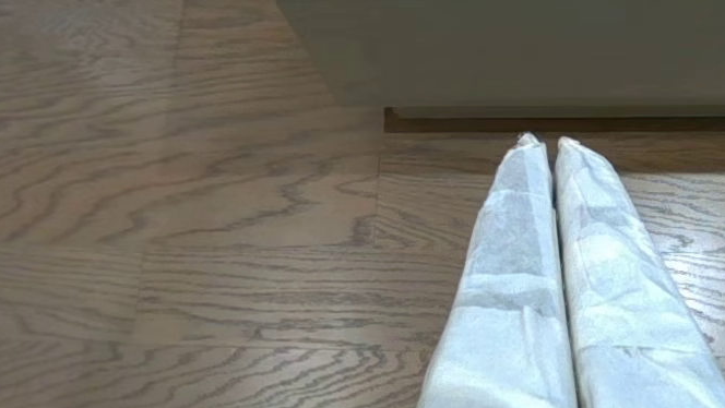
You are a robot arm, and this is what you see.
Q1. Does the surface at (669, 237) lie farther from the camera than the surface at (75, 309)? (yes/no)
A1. no

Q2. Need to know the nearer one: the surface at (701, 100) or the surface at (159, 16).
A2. It looks like the surface at (701, 100) is nearer.

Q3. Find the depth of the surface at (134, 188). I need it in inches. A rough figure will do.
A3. It's about 40 inches away.

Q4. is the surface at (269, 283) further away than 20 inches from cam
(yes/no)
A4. yes

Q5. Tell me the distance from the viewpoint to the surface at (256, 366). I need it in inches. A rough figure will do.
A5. About 36 inches from the camera.

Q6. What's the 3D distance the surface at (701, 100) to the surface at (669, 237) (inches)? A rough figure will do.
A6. Close to 7 inches.

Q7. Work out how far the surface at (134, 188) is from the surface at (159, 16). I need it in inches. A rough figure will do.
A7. About 10 inches apart.

